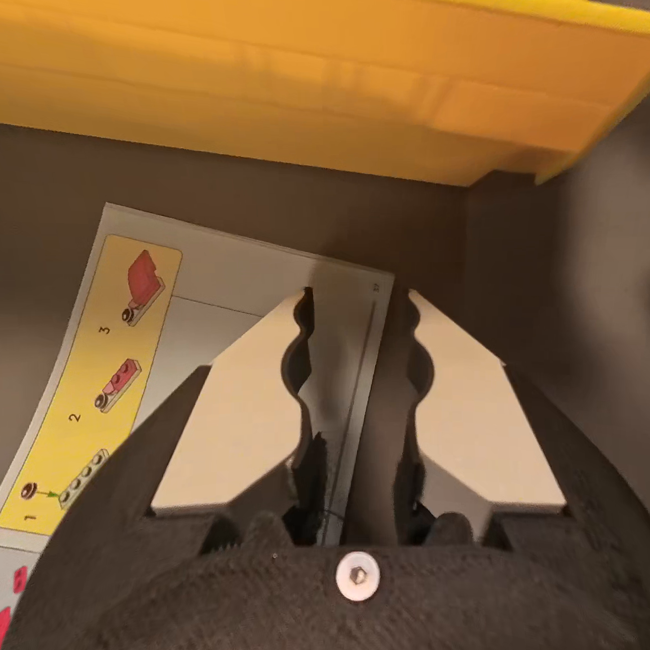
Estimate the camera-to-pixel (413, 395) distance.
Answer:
15.5 cm.
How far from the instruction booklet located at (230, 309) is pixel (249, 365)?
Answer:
6.7 cm.
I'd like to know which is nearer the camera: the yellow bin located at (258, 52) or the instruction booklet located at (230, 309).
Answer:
The yellow bin.
